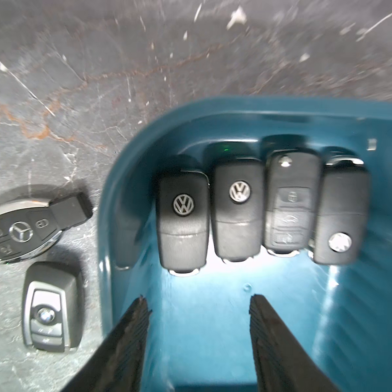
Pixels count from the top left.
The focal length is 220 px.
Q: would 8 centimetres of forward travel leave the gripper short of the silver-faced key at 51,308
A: no
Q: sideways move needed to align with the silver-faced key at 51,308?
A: left 10 centimetres
